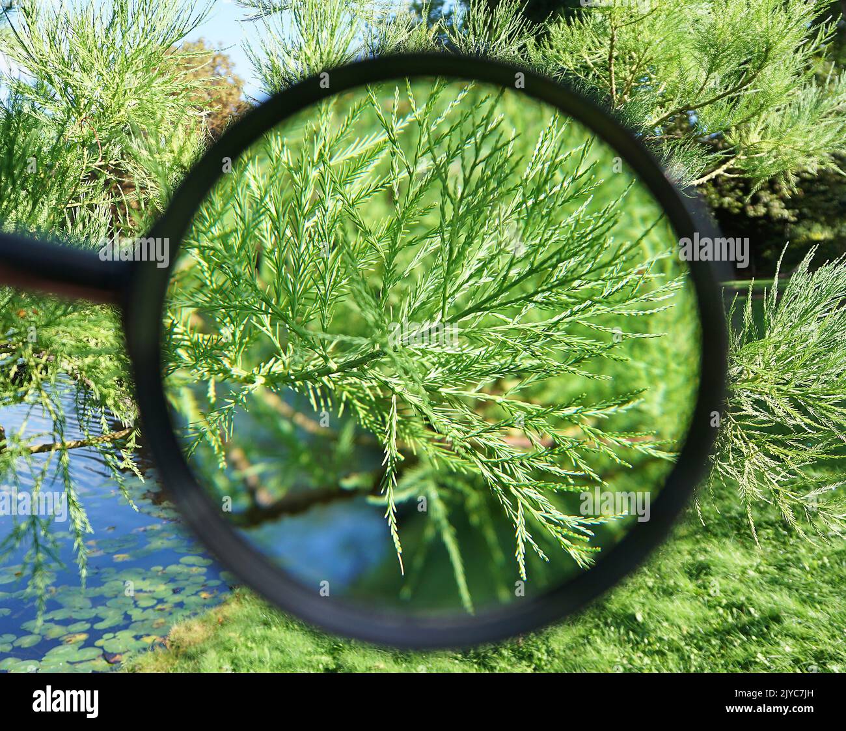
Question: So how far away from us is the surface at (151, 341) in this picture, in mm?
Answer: Its depth is about 109 millimeters.

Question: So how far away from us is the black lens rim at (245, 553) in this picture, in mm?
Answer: Its depth is about 119 millimeters.

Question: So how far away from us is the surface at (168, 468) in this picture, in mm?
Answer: Its depth is about 111 millimeters.

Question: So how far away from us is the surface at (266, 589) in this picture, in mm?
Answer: Its depth is about 119 millimeters.

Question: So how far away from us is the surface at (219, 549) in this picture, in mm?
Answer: Its depth is about 112 millimeters.

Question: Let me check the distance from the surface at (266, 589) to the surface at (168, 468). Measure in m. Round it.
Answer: approx 0.02 meters

